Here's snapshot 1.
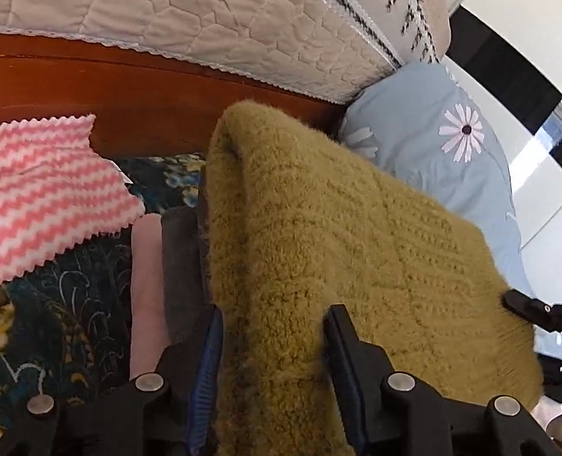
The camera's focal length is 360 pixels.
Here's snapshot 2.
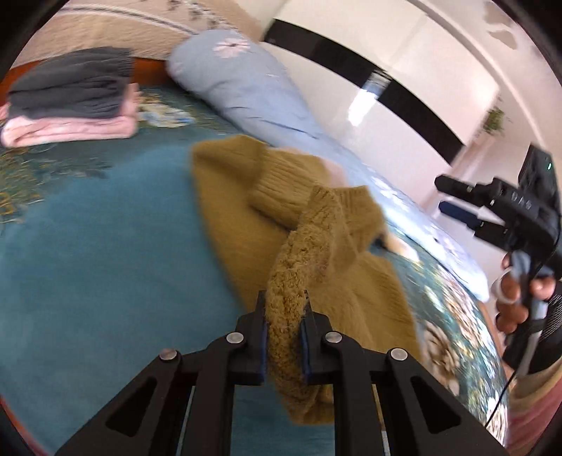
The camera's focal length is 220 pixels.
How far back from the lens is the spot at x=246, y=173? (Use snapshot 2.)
Roughly 26.3 centimeters.
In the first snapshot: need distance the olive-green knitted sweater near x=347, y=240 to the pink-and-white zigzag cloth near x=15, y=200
That's roughly 23.8 centimeters.
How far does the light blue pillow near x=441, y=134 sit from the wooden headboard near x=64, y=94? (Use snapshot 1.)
72.6 centimeters or so.
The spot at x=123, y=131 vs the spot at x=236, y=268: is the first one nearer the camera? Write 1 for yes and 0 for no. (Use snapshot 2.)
0
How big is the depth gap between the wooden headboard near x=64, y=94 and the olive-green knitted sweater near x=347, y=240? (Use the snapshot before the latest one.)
Estimated 11.4 centimeters.
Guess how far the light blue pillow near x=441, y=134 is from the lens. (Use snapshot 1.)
The depth is 73.0 centimeters.
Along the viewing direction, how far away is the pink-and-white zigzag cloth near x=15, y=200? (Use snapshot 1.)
It's 21.9 centimeters away.
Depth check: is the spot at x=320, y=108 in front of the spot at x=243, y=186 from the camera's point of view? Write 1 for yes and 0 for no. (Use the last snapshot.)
0
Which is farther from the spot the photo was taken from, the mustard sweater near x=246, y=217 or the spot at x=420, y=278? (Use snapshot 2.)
It would be the spot at x=420, y=278.
